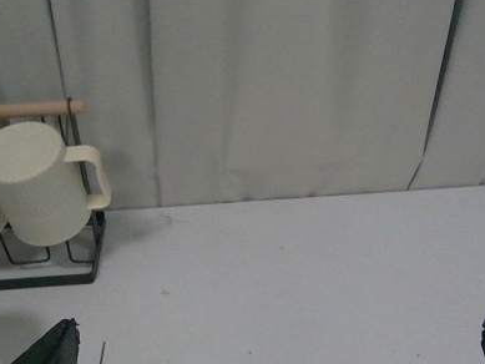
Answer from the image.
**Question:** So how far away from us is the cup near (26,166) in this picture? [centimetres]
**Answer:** 42.6

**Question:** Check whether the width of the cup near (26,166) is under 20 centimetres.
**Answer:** Yes

